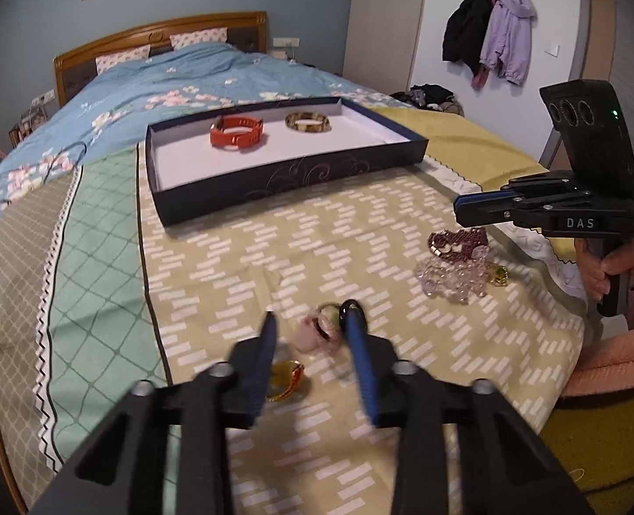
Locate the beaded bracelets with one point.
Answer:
[456, 258]

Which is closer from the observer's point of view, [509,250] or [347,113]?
[509,250]

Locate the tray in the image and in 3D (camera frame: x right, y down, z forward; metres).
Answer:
(291,177), at (-0.021, -0.068, 0.222)

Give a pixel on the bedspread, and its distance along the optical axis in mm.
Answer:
(239, 256), 174 mm

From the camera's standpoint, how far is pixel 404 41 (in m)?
1.573

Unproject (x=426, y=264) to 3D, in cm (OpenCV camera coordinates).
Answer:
(8.0, 0.6, 18.6)

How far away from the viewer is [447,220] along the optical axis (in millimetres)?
228

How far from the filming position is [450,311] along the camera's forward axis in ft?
0.520

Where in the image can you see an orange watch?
(236, 131)

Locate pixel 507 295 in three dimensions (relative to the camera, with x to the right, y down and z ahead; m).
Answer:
(0.146, 0.030, 0.169)

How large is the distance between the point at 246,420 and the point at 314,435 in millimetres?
57

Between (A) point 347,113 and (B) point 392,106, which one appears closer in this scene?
(A) point 347,113

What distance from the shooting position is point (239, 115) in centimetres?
32.3

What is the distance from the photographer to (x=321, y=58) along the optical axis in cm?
214.9

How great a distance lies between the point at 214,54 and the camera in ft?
4.430

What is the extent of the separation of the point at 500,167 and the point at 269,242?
0.393 m

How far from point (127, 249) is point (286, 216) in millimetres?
127

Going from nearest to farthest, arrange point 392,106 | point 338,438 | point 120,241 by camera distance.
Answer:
point 338,438 < point 120,241 < point 392,106

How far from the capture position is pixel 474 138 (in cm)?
41.5

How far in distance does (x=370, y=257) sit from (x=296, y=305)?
0.065m

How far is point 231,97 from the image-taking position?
743 mm

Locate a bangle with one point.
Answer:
[309,122]
